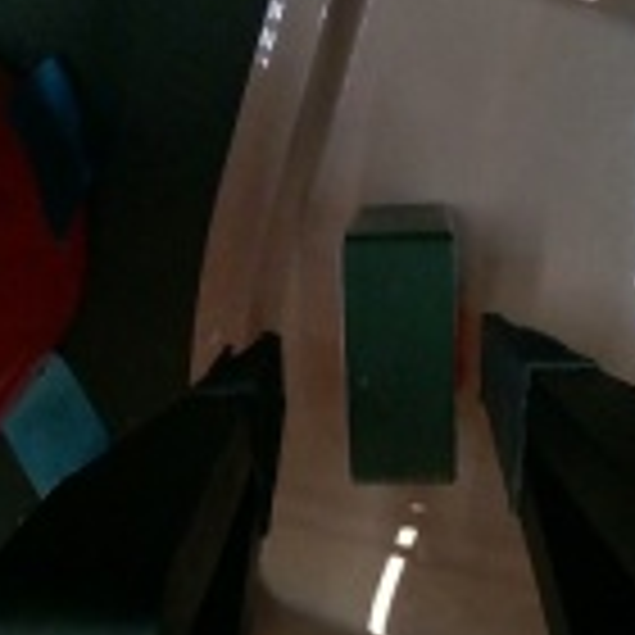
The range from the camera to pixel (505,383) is 12.9 centimetres.
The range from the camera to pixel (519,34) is 16.5 centimetres.
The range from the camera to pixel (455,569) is 19.0 centimetres.
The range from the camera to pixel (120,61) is 18.4 centimetres.
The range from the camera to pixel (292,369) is 18.7 centimetres.
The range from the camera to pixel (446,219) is 16.1 centimetres.
